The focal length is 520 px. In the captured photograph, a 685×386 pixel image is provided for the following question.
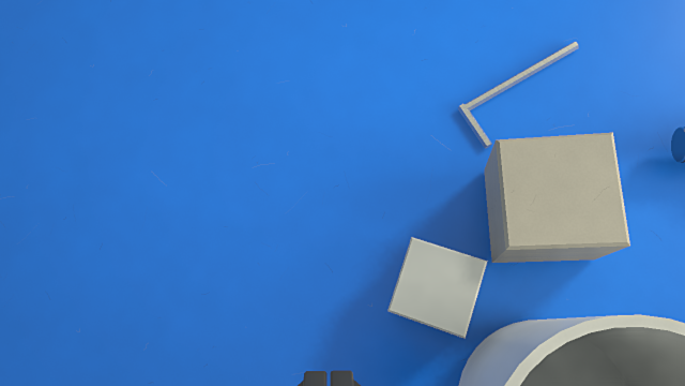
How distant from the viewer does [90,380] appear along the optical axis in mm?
269

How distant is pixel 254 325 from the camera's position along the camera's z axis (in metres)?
0.263

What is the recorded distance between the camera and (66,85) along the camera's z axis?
12.46 inches

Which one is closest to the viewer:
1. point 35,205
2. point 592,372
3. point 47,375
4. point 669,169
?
point 592,372

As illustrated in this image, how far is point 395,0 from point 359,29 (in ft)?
0.088

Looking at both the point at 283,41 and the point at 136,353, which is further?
the point at 283,41

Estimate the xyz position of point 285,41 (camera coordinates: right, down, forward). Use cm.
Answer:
(-3.3, -8.8, 30.1)

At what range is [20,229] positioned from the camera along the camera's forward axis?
297mm

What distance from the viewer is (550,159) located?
0.213 m

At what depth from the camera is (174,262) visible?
0.911ft

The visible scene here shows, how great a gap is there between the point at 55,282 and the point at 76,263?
1.5 centimetres

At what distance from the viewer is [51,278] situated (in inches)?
11.27

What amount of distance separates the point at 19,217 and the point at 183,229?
102 mm

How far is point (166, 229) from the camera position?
28.3 cm

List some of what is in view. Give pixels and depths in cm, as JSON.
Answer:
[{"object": "block", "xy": [438, 286], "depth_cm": 22.1}, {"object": "hex key", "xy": [505, 86], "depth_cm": 26.9}, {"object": "cube", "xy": [554, 198], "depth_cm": 20.9}]

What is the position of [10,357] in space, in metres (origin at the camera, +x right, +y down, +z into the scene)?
(-0.179, 0.089, 0.279)

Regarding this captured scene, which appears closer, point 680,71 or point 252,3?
point 680,71

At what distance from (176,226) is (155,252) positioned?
17 mm
